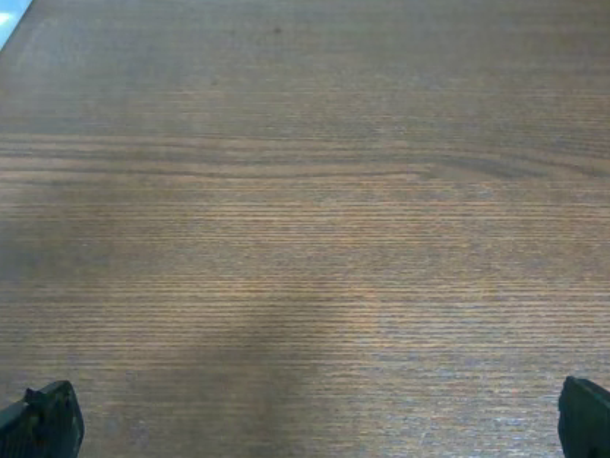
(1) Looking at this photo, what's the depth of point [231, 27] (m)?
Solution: ~0.331 metres
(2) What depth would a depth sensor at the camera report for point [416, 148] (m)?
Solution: ~0.267 metres
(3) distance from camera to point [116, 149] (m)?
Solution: ~0.264 metres
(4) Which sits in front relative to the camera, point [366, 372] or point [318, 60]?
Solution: Point [366, 372]
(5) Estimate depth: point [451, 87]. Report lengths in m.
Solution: ~0.297 metres
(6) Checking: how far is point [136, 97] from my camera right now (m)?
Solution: ~0.288 metres
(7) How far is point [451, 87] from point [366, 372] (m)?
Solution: ~0.192 metres
